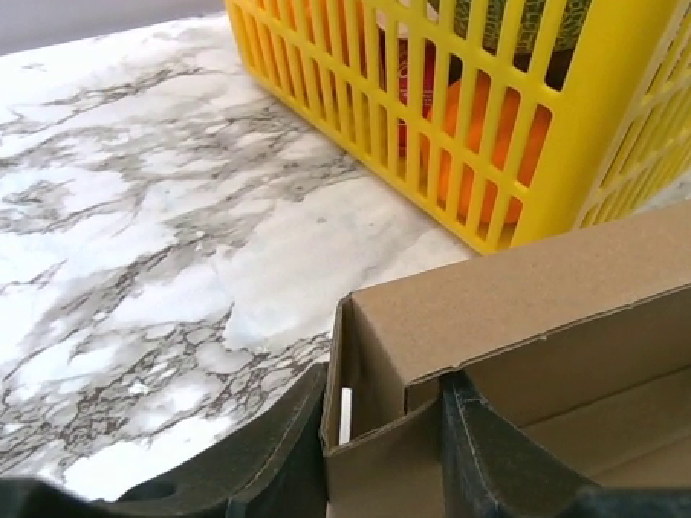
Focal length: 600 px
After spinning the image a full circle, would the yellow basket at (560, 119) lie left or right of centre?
right

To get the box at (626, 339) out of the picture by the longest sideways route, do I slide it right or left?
left

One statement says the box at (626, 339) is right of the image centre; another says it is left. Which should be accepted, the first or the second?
the first

